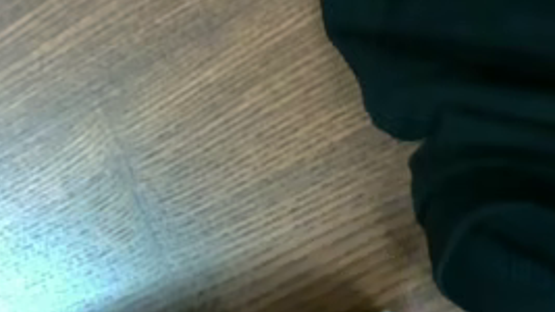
(1) Which is the closer of the two, the spot at [86, 252] or the spot at [501, 44]?
Solution: spot at [501, 44]
(2) What's the distance from my viewpoint to the spot at [275, 105] (centimetres)? Just the number.
Solution: 21.1
(3) What's the difference between how far the spot at [310, 281] is and how far the spot at [385, 105] is from the camera (centimetres)? Just the number.
Solution: 2.9
(4) Give me the range from the camera to the spot at [88, 55]. (in centimetres) Just the number.
Solution: 23.0
